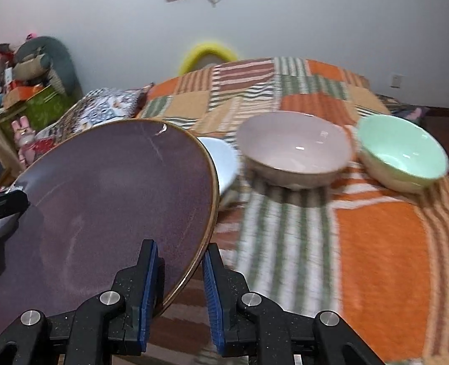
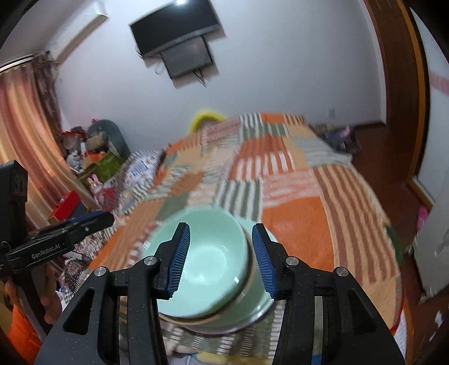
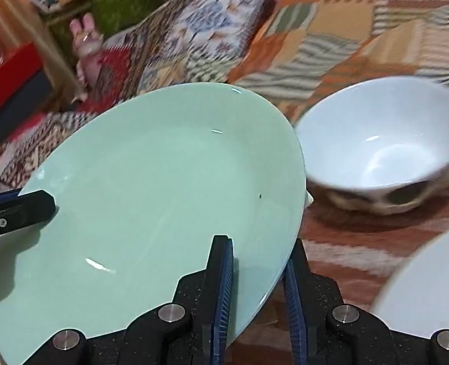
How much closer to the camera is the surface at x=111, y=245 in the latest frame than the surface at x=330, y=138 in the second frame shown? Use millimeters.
1021 millimetres
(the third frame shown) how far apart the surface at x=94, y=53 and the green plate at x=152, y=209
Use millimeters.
897 millimetres
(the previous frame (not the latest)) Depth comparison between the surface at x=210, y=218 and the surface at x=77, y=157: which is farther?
the surface at x=77, y=157
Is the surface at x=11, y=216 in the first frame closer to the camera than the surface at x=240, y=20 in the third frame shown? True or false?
true
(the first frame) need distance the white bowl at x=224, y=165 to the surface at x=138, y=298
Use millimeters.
249 millimetres
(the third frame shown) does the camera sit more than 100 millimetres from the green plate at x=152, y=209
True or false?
true
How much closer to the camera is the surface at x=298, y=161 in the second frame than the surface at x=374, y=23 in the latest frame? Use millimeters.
164 millimetres
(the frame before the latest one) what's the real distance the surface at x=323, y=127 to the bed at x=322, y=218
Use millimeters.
1424 millimetres
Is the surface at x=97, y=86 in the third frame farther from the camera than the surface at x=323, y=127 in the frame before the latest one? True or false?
false
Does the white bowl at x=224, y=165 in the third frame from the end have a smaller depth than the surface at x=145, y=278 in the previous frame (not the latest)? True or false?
false
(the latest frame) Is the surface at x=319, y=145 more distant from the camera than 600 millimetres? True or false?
false
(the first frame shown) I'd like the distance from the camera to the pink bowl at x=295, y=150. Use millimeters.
376 millimetres
